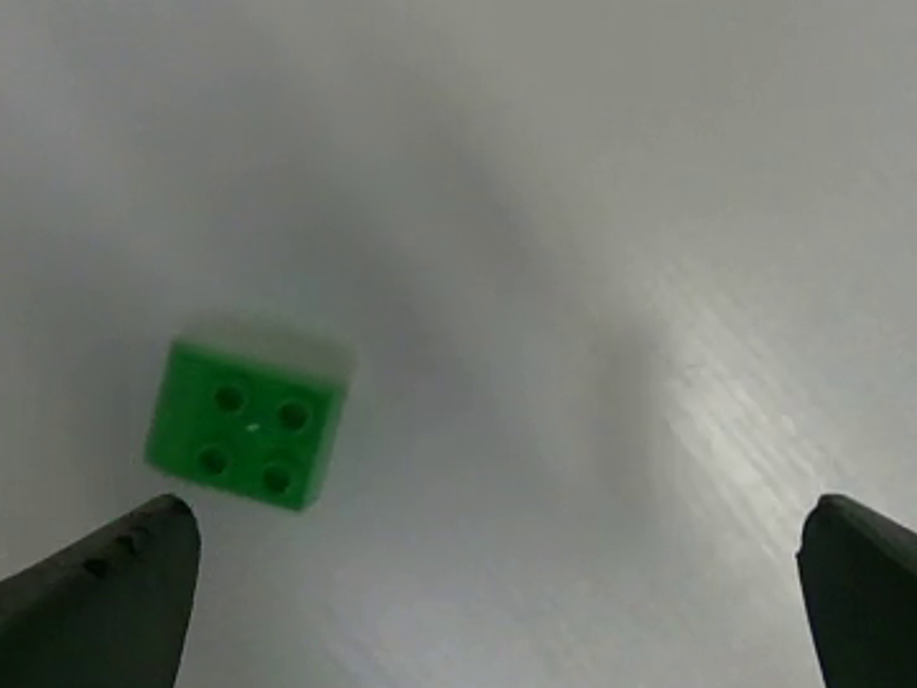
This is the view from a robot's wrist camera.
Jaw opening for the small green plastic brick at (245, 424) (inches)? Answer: The true width of the small green plastic brick at (245, 424) is 1.8 in.
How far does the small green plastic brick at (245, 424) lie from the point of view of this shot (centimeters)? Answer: The depth of the small green plastic brick at (245, 424) is 25.2 cm.
